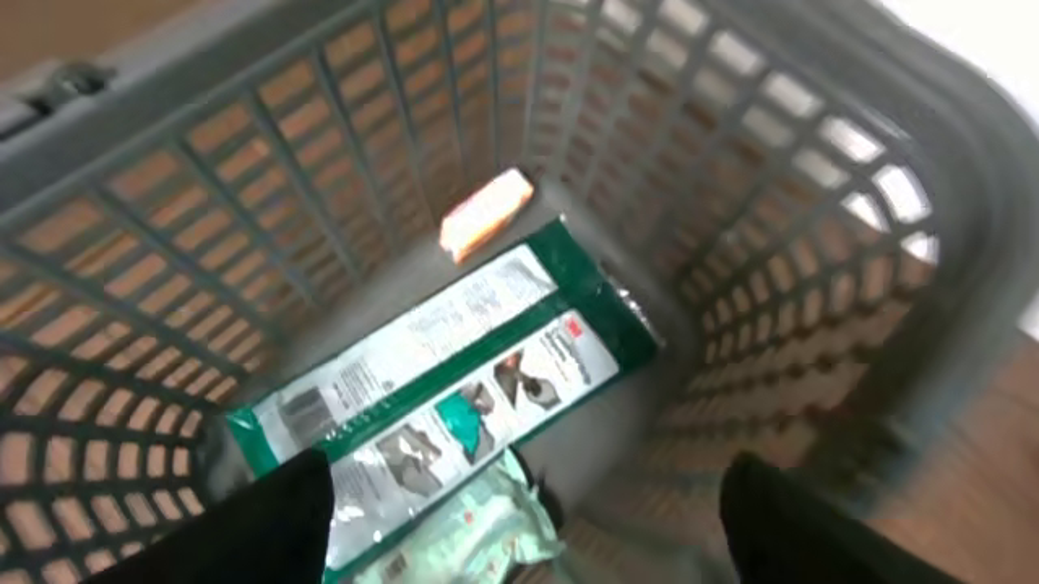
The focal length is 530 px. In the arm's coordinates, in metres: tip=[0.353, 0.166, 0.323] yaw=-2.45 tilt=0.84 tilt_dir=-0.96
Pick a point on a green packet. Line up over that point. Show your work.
Green packet: pixel (439, 382)
Going straight down, the gripper lands at: (483, 496)
Offset right in the image ≈ -0.035 m
Offset up in the image ≈ 0.080 m
Image right, in the arm's axes = (cos(yaw), sin(yaw)) = (cos(-2.45), sin(-2.45)) = (-0.770, -0.638)
Image up, in the arm's axes = (-sin(yaw), cos(yaw)) = (0.638, -0.770)
Move = offset right · image right + offset up · image up = -0.035 · (-0.770, -0.638) + 0.080 · (0.638, -0.770) = (0.078, -0.039) m
Goal = tip + move = (0.353, 0.166) + (0.078, -0.039) = (0.431, 0.127) m
Distance to move = √(0.078² + (-0.039)²) = 0.087 m
Lined up to begin with (within 0.02 m)? 0.087 ≥ 0.02, so no
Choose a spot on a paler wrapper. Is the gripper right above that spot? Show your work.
Paler wrapper: pixel (471, 528)
Going straight down, the gripper lands at: (483, 496)
Offset right in the image ≈ -0.007 m
Offset up in the image ≈ -0.020 m
Image right, in the arm's axes = (cos(yaw), sin(yaw)) = (cos(-2.45), sin(-2.45)) = (-0.770, -0.638)
Image up, in the arm's axes = (-sin(yaw), cos(yaw)) = (0.638, -0.770)
Move = offset right · image right + offset up · image up = -0.007 · (-0.770, -0.638) + (-0.020) · (0.638, -0.770) = (-0.007, 0.020) m
Goal = tip + move = (0.353, 0.166) + (-0.007, 0.020) = (0.346, 0.186) m
Distance to move = √((-0.007)² + 0.020²) = 0.021 m
Lined up (within 0.02 m)? 0.021 ≥ 0.02, so no
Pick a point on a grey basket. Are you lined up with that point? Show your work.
Grey basket: pixel (780, 211)
Going straight down, the gripper lands at: (483, 496)
Offset right in the image ≈ 0.161 m
Offset up in the image ≈ 0.152 m
Image right, in the arm's axes = (cos(yaw), sin(yaw)) = (cos(-2.45), sin(-2.45)) = (-0.770, -0.638)
Image up, in the arm's axes = (-sin(yaw), cos(yaw)) = (0.638, -0.770)
Move = offset right · image right + offset up · image up = 0.161 · (-0.770, -0.638) + 0.152 · (0.638, -0.770) = (-0.027, -0.220) m
Goal = tip + move = (0.353, 0.166) + (-0.027, -0.220) = (0.326, -0.054) m
Distance to move = √((-0.027)² + (-0.220)²) = 0.222 m
Lined up (within 0.02 m)? 0.222 ≥ 0.02, so no
